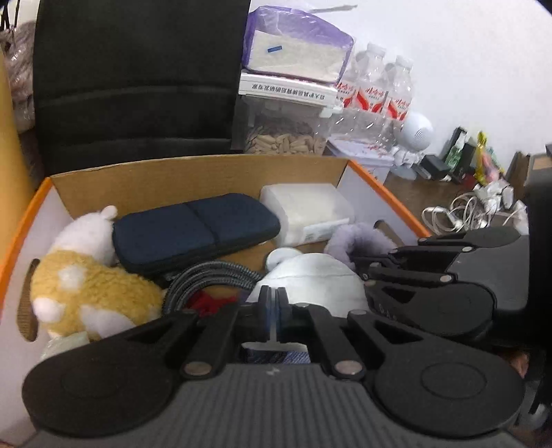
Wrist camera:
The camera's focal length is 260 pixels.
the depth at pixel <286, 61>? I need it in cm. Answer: About 20.5 centimeters
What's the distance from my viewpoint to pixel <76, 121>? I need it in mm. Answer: About 208 millimeters
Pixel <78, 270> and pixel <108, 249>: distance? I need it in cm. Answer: About 3.5 centimeters
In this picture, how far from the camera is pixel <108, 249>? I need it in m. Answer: About 0.159 meters
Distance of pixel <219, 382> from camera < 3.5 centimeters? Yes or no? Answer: No
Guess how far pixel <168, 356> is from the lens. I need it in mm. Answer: About 64 millimeters
